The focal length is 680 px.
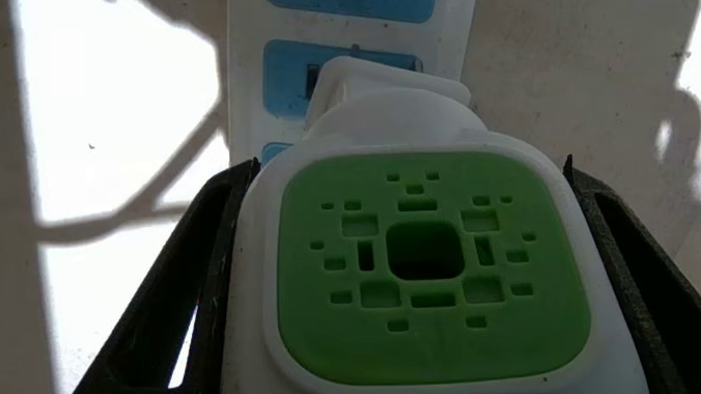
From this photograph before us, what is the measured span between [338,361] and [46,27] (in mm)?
161

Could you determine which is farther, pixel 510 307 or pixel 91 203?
pixel 91 203

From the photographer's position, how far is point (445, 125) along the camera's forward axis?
0.108 m

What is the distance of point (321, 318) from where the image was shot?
77 mm

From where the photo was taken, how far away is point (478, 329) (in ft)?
0.248

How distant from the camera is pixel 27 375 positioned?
0.884 feet

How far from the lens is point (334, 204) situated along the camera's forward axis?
89 millimetres

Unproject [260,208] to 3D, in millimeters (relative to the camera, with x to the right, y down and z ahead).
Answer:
(-12, 2, 92)

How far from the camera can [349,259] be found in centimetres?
8.2

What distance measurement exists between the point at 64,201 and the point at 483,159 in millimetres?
173

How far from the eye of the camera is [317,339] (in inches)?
2.96

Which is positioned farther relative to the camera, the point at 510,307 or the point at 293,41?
the point at 293,41

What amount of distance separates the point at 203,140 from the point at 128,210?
4.0cm

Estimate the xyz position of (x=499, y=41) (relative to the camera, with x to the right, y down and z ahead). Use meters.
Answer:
(0.041, -0.042, 0.186)

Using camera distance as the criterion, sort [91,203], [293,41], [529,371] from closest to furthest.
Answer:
[529,371]
[293,41]
[91,203]

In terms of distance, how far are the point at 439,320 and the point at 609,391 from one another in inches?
0.76

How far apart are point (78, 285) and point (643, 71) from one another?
20.0 cm

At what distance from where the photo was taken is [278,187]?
93mm

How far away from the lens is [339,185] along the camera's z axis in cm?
9.2

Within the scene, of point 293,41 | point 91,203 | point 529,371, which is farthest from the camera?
point 91,203

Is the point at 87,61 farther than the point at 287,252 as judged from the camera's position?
Yes

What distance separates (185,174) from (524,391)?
16.4 cm

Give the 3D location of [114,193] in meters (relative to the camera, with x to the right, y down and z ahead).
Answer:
(-0.078, -0.001, 0.222)
